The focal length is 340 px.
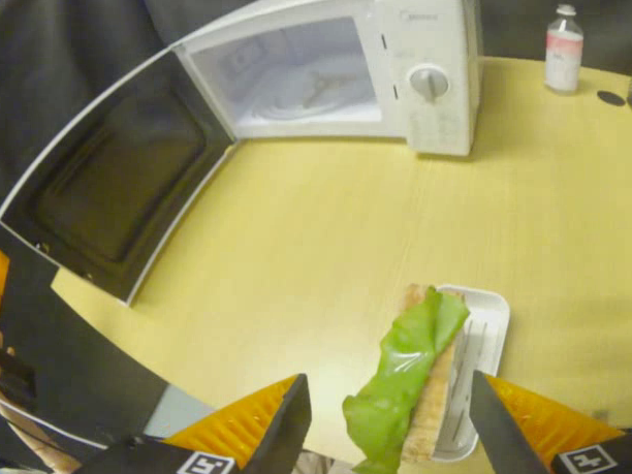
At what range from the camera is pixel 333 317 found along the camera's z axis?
310mm

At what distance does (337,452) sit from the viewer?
228 mm

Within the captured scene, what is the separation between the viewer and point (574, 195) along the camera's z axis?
29.8 centimetres

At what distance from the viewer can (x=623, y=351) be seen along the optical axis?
181mm

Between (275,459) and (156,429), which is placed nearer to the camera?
(275,459)

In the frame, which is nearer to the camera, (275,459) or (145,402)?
(275,459)

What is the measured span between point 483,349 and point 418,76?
0.310 m

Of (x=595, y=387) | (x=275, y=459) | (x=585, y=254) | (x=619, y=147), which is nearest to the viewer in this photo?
(x=275, y=459)

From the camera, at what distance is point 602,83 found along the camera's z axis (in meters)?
0.409

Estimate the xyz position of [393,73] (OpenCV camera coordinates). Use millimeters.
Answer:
(75, -202, 317)

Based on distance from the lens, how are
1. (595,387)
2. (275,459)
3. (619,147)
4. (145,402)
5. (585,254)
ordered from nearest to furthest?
(275,459) → (595,387) → (585,254) → (619,147) → (145,402)

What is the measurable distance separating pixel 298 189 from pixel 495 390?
14.86 inches

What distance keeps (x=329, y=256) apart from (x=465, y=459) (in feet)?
0.855

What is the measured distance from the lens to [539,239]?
28.3 cm

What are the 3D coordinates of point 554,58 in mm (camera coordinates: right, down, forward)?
(373, -354, 378)

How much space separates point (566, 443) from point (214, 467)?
0.105 meters

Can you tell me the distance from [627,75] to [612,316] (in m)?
0.631

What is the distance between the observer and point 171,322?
1.236 ft

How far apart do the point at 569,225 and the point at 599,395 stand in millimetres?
203

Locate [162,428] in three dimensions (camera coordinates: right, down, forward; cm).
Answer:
(-75.8, 94.2, 116.6)

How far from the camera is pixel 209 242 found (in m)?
0.439

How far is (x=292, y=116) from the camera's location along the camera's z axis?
48.0cm
